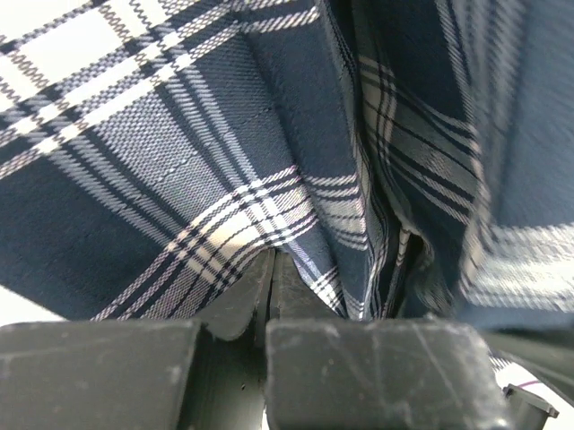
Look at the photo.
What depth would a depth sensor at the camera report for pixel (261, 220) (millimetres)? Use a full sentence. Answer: Seen from the camera, pixel (261, 220) lies at a depth of 133 mm.
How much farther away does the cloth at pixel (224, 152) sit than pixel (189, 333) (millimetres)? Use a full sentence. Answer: The camera's distance to the cloth at pixel (224, 152) is greater than its distance to pixel (189, 333) by 75 mm.
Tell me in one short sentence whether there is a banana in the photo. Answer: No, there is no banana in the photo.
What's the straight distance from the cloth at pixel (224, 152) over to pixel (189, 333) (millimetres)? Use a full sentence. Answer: The straight-line distance between the cloth at pixel (224, 152) and pixel (189, 333) is 82 mm.
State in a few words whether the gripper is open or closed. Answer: Closed or nearly closed
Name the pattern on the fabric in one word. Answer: Plaid
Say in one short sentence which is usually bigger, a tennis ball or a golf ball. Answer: A tennis ball is usually bigger than a golf ball.
